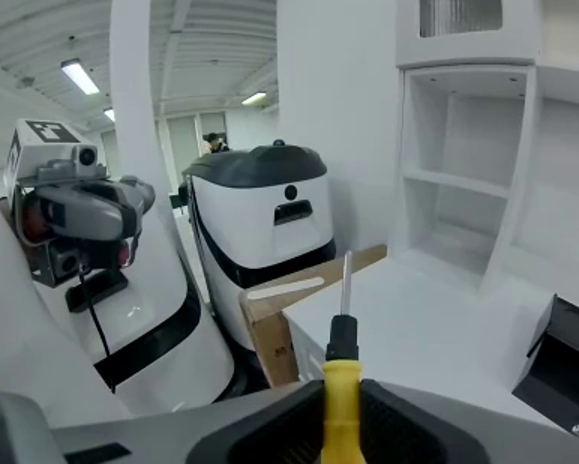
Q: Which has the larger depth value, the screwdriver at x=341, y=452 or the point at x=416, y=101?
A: point at x=416, y=101
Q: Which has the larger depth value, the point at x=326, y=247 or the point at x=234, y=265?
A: point at x=326, y=247
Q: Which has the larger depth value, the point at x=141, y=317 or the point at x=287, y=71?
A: point at x=287, y=71
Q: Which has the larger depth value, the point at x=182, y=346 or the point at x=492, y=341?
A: point at x=182, y=346
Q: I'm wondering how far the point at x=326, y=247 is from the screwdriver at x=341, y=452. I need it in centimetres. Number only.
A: 91.7
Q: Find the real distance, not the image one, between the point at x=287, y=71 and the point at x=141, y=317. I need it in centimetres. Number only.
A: 144.5
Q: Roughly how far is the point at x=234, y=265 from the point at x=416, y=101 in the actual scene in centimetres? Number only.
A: 75.3
